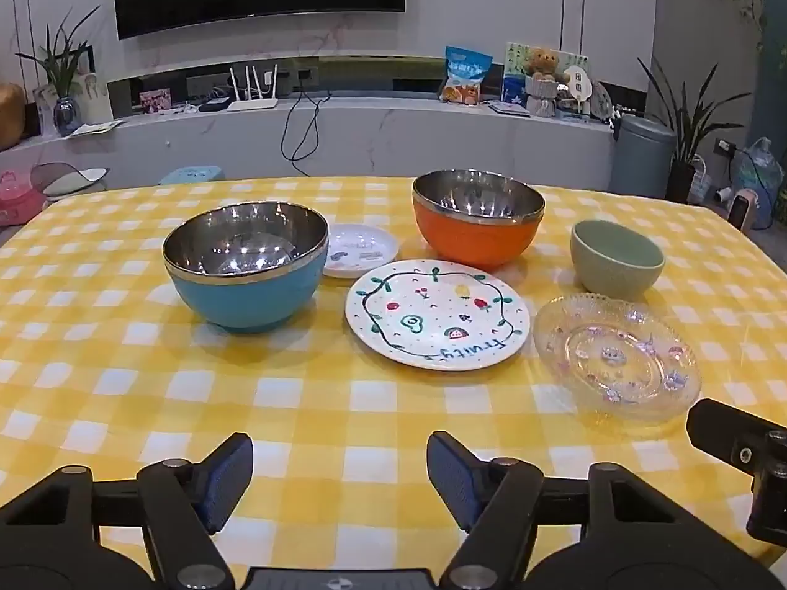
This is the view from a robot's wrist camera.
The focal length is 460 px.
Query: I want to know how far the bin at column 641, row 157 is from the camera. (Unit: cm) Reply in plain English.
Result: Measured from the camera, the bin at column 641, row 157 is 132.6 cm away.
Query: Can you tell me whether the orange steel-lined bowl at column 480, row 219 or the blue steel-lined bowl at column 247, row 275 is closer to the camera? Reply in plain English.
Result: When the orange steel-lined bowl at column 480, row 219 and the blue steel-lined bowl at column 247, row 275 are compared by distance to the camera, the closer is the blue steel-lined bowl.
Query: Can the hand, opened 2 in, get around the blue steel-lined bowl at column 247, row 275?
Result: No.
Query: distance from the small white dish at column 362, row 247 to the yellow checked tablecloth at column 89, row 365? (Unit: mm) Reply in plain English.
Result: Going straight from the small white dish at column 362, row 247 to the yellow checked tablecloth at column 89, row 365 covers 271 mm.
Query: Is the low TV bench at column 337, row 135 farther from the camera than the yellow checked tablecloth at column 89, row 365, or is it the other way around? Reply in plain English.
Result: When the low TV bench at column 337, row 135 and the yellow checked tablecloth at column 89, row 365 are compared by camera distance, the farther is the low TV bench.
